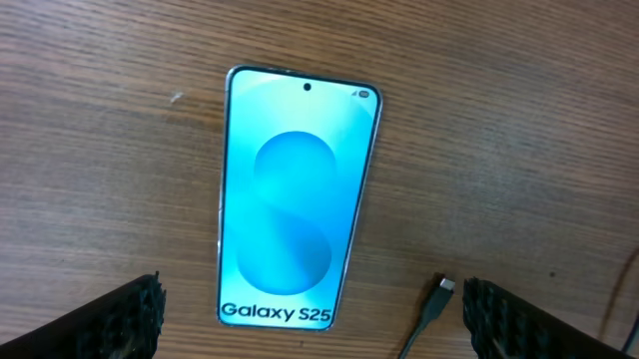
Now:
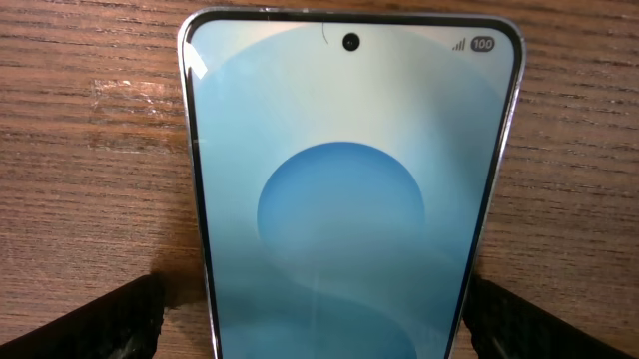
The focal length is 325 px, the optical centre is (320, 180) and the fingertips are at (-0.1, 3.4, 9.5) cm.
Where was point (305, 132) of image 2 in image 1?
[283, 124]
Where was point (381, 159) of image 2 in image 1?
[318, 142]
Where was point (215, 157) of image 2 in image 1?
[237, 133]
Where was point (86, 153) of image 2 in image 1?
[161, 125]
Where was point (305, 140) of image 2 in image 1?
[282, 128]
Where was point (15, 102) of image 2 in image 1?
[129, 95]
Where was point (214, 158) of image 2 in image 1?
[236, 133]
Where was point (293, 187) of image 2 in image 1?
[273, 153]
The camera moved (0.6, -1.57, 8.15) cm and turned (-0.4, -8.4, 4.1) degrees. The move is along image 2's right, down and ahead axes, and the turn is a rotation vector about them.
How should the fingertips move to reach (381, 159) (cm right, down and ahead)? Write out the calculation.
Match in image 1: (318, 142)
Lens distortion: small
Corrected for the turn = (318, 142) rotated by (0.4, 8.4, -4.1) degrees = (363, 138)
Parallax in y = 138 - 159 = -21 px
Pixels from centre = 138 - 180 = -42 px
Depth = (focal length * move down - pixels from centre * move ahead) / parallax = (325 * (-1.57) - (-42) * 8.15) / (-21) = (-510.25 - (-342.3)) / (-21) = -167.95 / (-21) = 8.0 cm
Right of the camera = (x - centre x) * depth / focal length = (381 - 320) * 8.0 / 325 = 1.5 cm
Down from the camera = (y - centre y) * depth / focal length = (159 - 180) * 8.0 / 325 = -0.5 cm
Offset = (right, down, depth) - fingertips = (1.5, -0.5, 8.0) - (-0.1, 3.4, 9.5) = (1.6, -3.9, -1.5) cm
Would closing now pinch that exact spot? no
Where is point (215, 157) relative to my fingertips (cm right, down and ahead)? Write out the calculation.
Match in image 1: (237, 133)
Lens distortion: small
Corrected for the turn = (237, 133) rotated by (0.4, 8.4, -4.1) degrees = (283, 136)
Parallax in x = 283 - 215 = 68 px
Pixels from centre = 283 - 320 = -37 px
Depth = (focal length * move right - pixels from centre * move ahead) / parallax = (325 * 0.6 - (-37) * 8.15) / 68 = (195 - (-301.55)) / 68 = 496.55 / 68 = 7.3 cm
Right of the camera = (x - centre x) * depth / focal length = (215 - 320) * 7.3 / 325 = -2.4 cm
Down from the camera = (y - centre y) * depth / focal length = (157 - 180) * 7.3 / 325 = -0.5 cm
Offset = (right, down, depth) - fingertips = (-2.4, -0.5, 7.3) - (-0.1, 3.4, 9.5) = (-2.3, -3.9, -2.2) cm
Would closing now pinch that exact spot? no
